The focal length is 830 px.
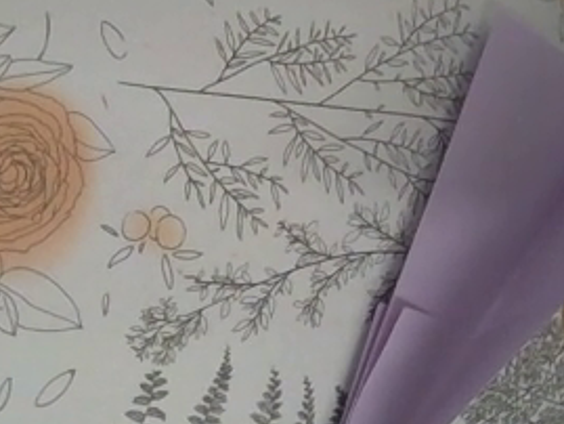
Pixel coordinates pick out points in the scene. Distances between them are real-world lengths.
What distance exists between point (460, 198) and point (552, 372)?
8.4cm

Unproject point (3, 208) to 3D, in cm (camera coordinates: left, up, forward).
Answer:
(6.9, 0.1, 20.1)

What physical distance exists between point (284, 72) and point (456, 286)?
3.91 inches

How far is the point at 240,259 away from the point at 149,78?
5.9 cm

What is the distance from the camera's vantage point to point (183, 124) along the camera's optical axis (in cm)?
22.5

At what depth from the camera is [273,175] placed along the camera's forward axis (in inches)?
9.57

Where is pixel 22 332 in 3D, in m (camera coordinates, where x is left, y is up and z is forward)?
(0.066, -0.030, 0.208)

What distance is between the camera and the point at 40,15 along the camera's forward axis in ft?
0.651

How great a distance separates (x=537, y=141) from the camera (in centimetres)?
30.2

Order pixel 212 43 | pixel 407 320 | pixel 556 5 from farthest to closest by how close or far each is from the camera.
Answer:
1. pixel 556 5
2. pixel 407 320
3. pixel 212 43

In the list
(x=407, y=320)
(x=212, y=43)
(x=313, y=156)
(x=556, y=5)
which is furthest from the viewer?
(x=556, y=5)

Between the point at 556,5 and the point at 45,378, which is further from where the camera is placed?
the point at 556,5

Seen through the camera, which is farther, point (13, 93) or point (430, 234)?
point (430, 234)

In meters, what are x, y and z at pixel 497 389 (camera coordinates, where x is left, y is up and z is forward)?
(-0.075, -0.061, 0.308)

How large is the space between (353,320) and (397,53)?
0.085m

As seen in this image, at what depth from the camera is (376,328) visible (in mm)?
272

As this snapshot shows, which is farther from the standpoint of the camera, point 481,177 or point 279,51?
point 481,177

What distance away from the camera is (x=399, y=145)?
0.880ft

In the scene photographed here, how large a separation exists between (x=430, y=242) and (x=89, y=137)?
12.4 centimetres

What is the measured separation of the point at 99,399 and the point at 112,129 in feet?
0.236

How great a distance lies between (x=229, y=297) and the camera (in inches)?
9.48

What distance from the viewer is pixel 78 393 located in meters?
0.219

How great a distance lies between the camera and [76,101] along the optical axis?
0.679ft
